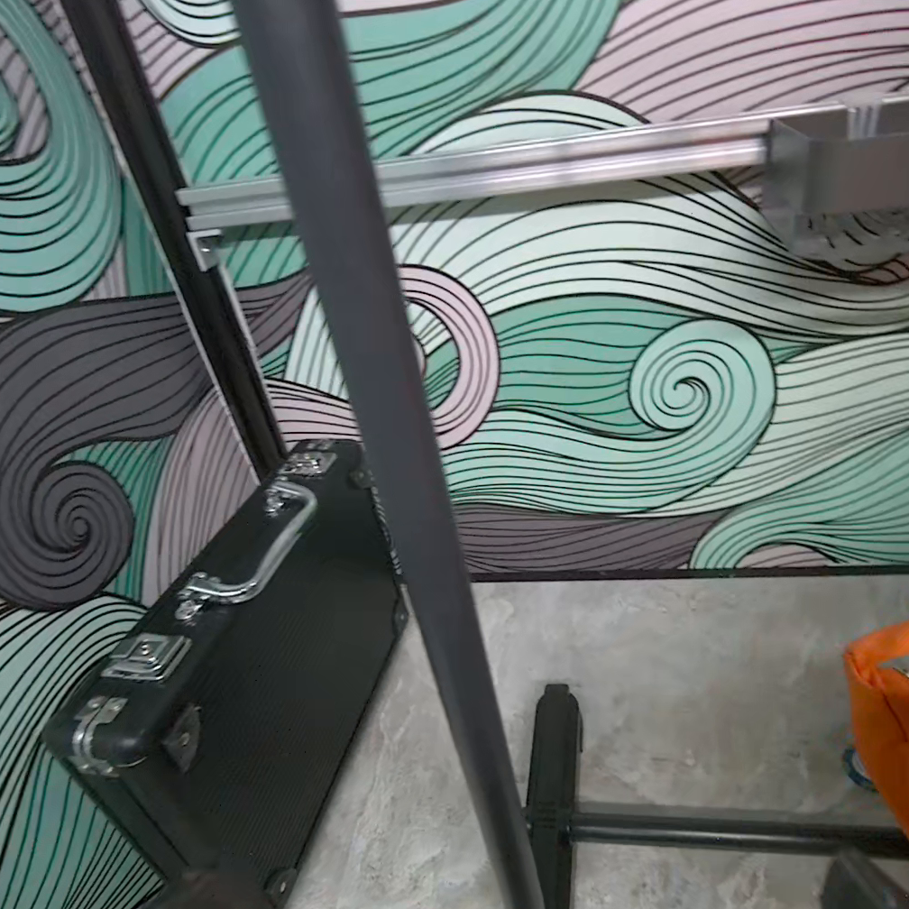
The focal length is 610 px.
How far sideways must you move the gripper to be aligned with the black case seen at (208, 723)?
left: 18.2 centimetres
How much more must the gripper move forward for its fingers to be level with the black case seen at (208, 723)?
20.2 centimetres
